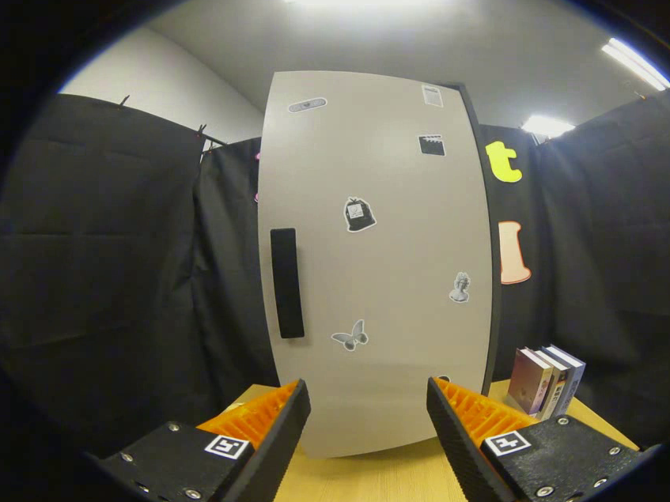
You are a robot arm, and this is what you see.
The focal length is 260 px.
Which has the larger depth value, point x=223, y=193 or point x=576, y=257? point x=223, y=193
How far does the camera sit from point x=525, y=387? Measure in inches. 17 in
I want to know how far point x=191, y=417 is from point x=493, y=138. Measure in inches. 77 in
